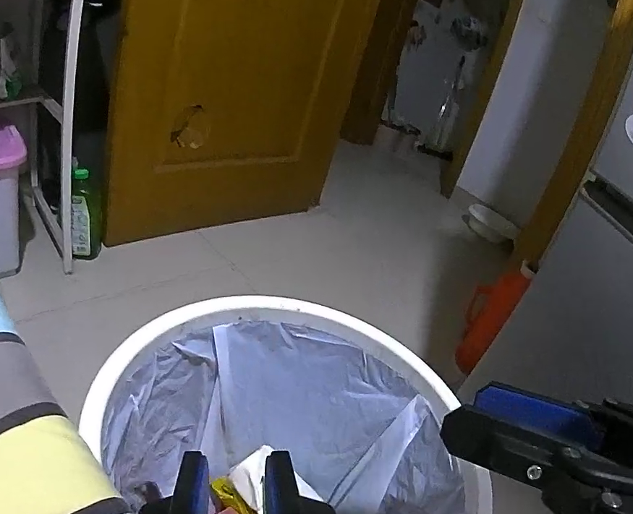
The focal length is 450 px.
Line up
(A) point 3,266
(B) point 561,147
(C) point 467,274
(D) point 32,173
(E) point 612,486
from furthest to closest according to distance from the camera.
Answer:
(B) point 561,147 > (C) point 467,274 > (D) point 32,173 > (A) point 3,266 > (E) point 612,486

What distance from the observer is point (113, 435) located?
215mm

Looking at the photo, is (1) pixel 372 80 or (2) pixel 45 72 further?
(1) pixel 372 80

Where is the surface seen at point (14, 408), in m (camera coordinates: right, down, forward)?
(-0.120, 0.056, 0.139)

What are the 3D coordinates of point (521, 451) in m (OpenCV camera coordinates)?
(0.068, 0.057, 0.121)

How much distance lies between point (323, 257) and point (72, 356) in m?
0.839

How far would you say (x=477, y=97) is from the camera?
7.357 ft

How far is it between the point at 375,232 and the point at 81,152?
3.591 ft

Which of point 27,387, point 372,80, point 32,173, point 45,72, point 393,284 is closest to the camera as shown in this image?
point 27,387

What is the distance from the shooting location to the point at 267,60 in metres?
1.161

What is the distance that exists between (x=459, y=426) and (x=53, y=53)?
1235mm

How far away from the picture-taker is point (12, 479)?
11.5 centimetres

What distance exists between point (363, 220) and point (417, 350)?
2.407 ft

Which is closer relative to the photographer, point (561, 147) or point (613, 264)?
point (613, 264)

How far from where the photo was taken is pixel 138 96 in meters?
0.948

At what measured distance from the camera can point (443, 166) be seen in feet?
10.555

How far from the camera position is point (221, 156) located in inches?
48.55

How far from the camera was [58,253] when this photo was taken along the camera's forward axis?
40.20 inches

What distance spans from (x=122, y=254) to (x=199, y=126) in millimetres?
401

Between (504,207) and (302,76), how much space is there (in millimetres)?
1538

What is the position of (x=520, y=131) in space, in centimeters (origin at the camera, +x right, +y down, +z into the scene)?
(110.5, -71.1, 216.2)

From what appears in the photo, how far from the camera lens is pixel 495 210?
2.392m

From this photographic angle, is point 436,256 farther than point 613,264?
Yes
